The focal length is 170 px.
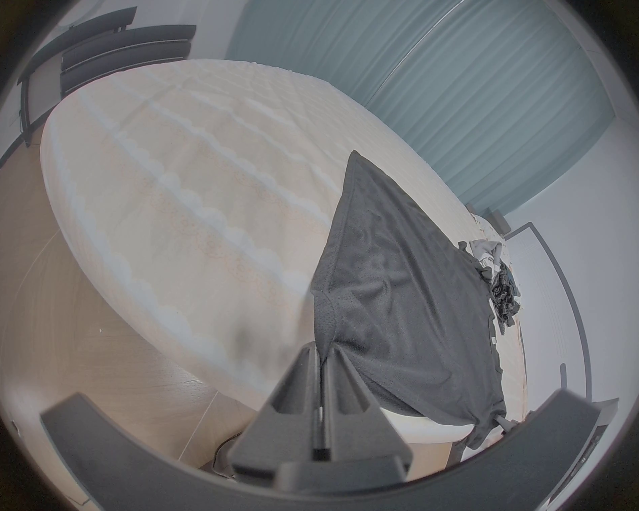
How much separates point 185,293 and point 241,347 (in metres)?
0.051

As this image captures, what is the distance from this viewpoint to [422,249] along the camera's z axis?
0.844 feet

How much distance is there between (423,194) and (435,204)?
0.254 ft

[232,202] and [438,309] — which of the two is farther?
[438,309]

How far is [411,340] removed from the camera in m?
0.162

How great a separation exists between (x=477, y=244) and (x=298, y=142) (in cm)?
76.6

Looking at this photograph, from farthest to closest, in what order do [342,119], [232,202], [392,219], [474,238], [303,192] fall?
[474,238]
[342,119]
[392,219]
[303,192]
[232,202]

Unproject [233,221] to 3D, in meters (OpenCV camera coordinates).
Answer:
(-0.072, -0.029, 0.136)

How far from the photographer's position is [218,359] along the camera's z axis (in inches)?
3.65

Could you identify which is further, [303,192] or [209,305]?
[303,192]

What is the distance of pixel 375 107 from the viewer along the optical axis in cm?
115.5

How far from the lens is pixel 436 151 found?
3.976 feet

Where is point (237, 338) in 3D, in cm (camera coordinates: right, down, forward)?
(-5.3, 5.4, 10.1)

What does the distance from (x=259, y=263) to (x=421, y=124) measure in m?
1.722

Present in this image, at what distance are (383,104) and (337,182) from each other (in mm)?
1524

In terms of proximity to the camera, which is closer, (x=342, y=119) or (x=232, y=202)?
(x=232, y=202)

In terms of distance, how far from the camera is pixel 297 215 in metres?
0.175

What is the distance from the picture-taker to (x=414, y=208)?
31.9 centimetres

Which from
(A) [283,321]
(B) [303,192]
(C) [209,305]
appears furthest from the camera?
(B) [303,192]

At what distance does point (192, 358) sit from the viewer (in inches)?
3.48

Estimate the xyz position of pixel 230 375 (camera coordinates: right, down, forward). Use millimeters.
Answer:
(-59, 79, 94)

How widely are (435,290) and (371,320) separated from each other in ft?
0.483

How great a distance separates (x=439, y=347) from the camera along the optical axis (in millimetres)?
178
